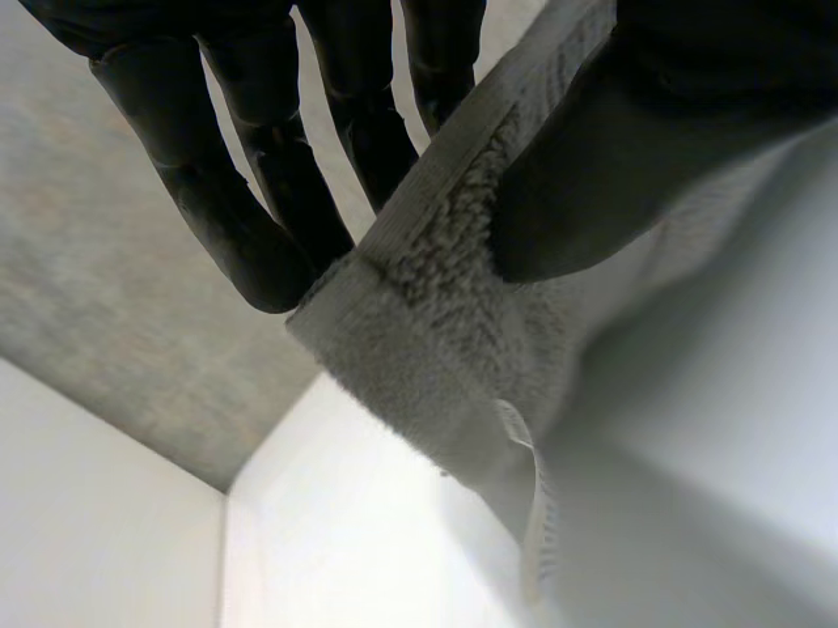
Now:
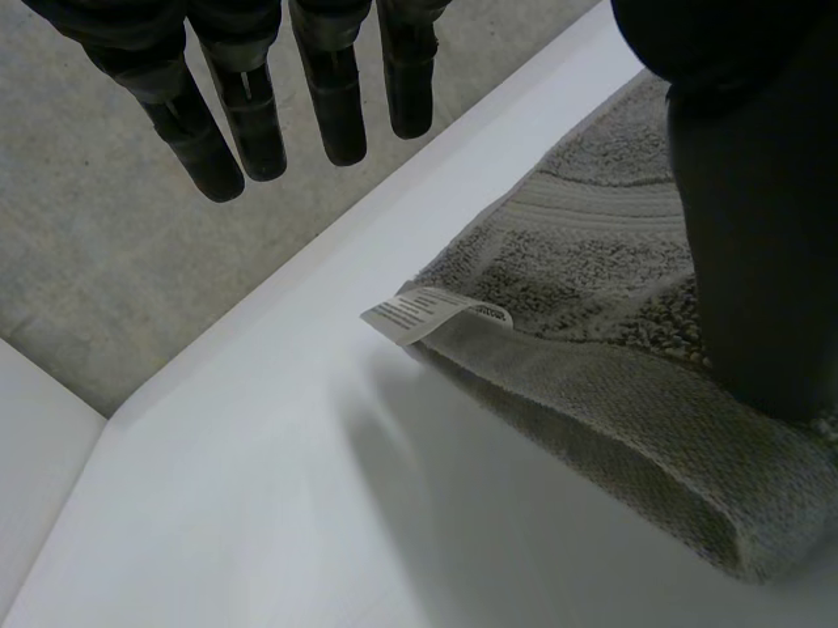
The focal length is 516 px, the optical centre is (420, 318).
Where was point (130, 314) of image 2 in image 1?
[230, 405]
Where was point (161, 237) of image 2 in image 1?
[247, 338]
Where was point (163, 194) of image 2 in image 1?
[244, 303]
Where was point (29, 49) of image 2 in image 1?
[134, 214]
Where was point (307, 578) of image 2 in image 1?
[467, 573]
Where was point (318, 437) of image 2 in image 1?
[441, 486]
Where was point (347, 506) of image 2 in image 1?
[480, 527]
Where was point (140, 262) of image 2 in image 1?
[233, 361]
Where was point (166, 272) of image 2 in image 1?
[255, 365]
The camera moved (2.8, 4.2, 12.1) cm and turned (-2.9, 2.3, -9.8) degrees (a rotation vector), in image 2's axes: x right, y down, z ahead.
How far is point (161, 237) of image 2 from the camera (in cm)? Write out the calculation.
In image 1: (247, 338)
Lens distortion: small
With the camera's turn undone = (247, 338) rotated by (2.9, -2.3, 9.8) degrees = (225, 280)
Shift in x = 225 - 161 = 64 px
Pixels from centre = 225 - 420 = -195 px
Depth = (focal length * move right - pixels from centre * move ahead) / shift = (516 * 2.8 - (-195) * 12.1) / 64 = (1444.8 - (-2359.5)) / 64 = 3804.3 / 64 = 59.4 cm
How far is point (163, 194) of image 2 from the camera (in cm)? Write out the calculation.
In image 1: (244, 303)
Lens distortion: small
With the camera's turn undone = (244, 303) rotated by (2.9, -2.3, 9.8) degrees = (227, 244)
Shift in x = 227 - 163 = 64 px
Pixels from centre = 227 - 420 = -193 px
Depth = (focal length * move right - pixels from centre * move ahead) / shift = (516 * 2.8 - (-193) * 12.1) / 64 = (1444.8 - (-2335.3)) / 64 = 3780.1 / 64 = 59.1 cm
